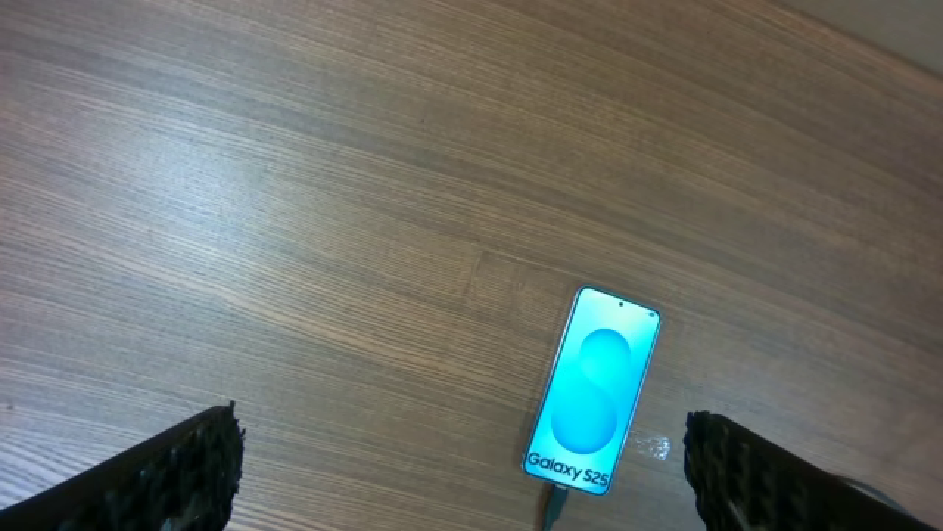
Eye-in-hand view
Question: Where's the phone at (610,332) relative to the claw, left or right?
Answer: right

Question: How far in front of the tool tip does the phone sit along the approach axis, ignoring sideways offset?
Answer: approximately 0.232 meters

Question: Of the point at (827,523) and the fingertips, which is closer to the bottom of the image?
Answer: the point at (827,523)

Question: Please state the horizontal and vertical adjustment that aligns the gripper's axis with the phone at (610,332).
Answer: 0.105 meters right, 0.132 meters down

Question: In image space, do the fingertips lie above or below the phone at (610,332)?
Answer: below

